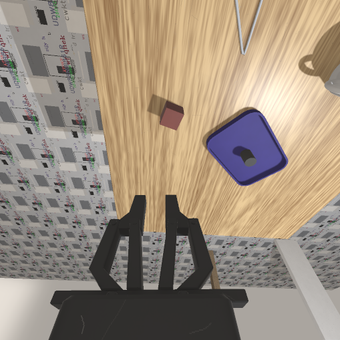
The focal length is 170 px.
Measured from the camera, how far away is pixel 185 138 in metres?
0.435

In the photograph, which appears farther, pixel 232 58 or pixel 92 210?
pixel 92 210

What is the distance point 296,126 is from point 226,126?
6.71 inches

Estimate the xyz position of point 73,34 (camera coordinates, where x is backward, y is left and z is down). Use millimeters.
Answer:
(-997, 573, -805)

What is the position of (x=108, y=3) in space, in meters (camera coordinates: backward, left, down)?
(-0.268, 0.099, -0.265)

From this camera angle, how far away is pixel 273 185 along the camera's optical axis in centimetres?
55.4

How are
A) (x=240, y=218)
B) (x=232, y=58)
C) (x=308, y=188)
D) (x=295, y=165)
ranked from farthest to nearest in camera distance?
(x=240, y=218), (x=308, y=188), (x=295, y=165), (x=232, y=58)

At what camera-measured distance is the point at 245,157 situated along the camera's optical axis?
436 millimetres

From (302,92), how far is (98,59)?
0.419 meters

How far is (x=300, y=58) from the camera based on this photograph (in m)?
0.324

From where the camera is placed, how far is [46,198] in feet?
6.532

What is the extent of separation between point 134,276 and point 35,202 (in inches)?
99.58

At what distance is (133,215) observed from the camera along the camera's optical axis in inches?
5.12

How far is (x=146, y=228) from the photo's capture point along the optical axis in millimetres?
718

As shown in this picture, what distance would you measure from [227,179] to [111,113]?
375mm

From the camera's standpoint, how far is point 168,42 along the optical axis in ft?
0.996

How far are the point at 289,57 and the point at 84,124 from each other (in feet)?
4.616

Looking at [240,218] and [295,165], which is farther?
[240,218]

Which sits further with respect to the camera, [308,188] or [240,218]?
[240,218]

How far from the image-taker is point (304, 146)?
455mm

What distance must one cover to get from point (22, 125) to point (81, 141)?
1.506ft

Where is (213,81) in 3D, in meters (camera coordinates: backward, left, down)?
(-0.348, -0.087, -0.178)

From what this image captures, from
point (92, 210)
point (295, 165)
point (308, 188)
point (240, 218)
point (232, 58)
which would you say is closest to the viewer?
point (232, 58)
